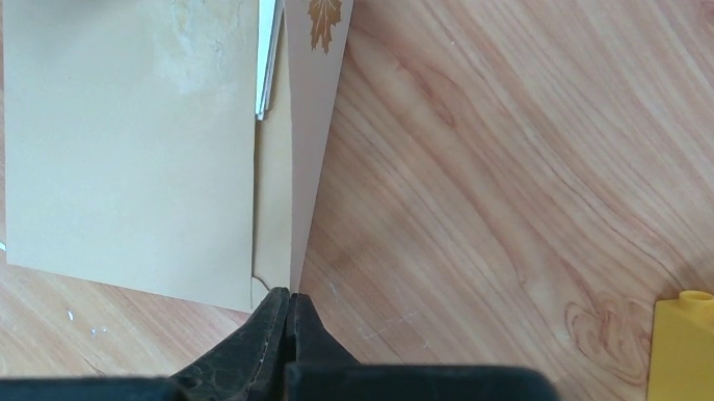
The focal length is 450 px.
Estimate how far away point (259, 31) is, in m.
0.141
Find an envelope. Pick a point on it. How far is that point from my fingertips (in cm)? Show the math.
Where the fingertips would meet: pixel (289, 301), depth ~ 14.9 cm
Envelope: pixel (163, 186), depth ~ 15.8 cm
Ahead = object depth - fingertip depth = 15.8 - 14.9 = 0.9 cm
Right of the fingertips ~ -4.5 cm
Down from the fingertips ~ -3.9 cm
Straight-line distance = sqrt(ahead**2 + right**2 + down**2) = sqrt(0.9**2 + (-4.5)**2 + (-3.9)**2) = 6.0 cm
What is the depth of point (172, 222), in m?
0.161
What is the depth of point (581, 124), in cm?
14.5
